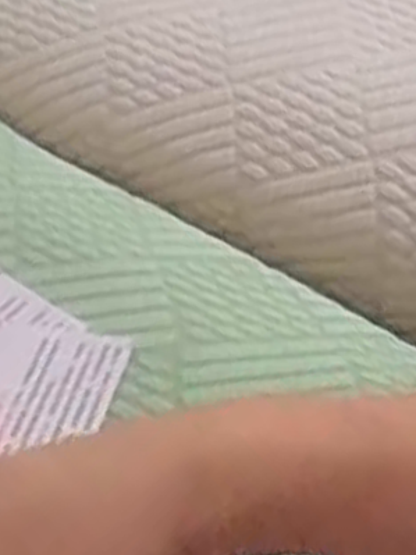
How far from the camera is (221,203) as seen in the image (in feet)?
1.807

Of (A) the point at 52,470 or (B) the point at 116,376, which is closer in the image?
(A) the point at 52,470

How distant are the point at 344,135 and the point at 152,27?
134 millimetres

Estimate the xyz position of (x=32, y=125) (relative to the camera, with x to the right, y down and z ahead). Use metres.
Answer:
(-0.096, -0.083, 0.593)

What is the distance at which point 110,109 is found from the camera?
22.78 inches

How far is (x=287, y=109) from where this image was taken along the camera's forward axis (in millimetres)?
551

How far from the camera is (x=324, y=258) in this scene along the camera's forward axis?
1.738 ft

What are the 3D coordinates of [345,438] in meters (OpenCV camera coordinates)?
(0.037, 0.043, 0.294)

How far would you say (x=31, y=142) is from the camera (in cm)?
58.5

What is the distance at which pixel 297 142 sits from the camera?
542 millimetres

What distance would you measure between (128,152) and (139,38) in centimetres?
7.1

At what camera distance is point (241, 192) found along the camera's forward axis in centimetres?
54.3

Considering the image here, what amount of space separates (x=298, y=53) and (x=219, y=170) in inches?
3.18

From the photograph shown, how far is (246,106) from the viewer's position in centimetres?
55.7

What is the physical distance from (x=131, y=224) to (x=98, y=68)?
11.1 centimetres

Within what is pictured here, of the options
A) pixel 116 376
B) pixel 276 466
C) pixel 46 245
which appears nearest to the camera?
pixel 276 466

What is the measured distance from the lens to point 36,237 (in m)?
0.511

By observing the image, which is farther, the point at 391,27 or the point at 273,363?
the point at 391,27

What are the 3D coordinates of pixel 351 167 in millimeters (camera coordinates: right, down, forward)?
(69, -53, 529)

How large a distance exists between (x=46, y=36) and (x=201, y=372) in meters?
0.250

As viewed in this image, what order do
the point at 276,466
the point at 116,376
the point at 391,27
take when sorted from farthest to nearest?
the point at 391,27, the point at 116,376, the point at 276,466

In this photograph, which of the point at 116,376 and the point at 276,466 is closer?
the point at 276,466

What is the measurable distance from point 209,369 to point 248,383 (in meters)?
0.017
